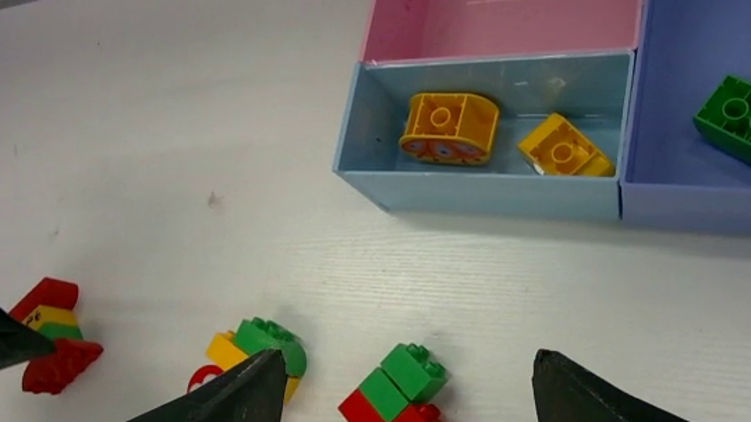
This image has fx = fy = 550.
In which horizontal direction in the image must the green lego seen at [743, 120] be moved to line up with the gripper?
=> left
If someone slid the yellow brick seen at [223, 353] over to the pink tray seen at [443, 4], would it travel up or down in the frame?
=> up
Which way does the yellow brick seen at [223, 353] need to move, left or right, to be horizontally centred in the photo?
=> right
